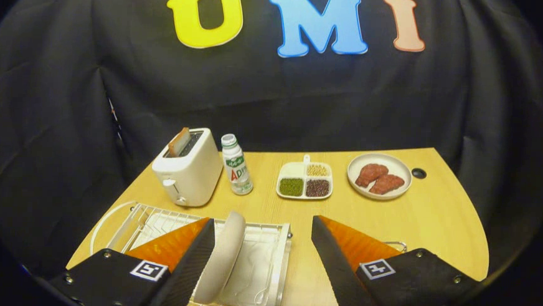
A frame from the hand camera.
### Work out how far pixel column 428, row 64 is from the camera's viewpoint. Tell me briefly.
It's 590 mm away.

### What's the z-distance of pixel column 169, row 55 from the camera? Tell me briefly.
I'd say 622 mm.

### If I'm looking through this camera, how far away is pixel column 369, row 119? Tell me briefly.
Roughly 778 mm.

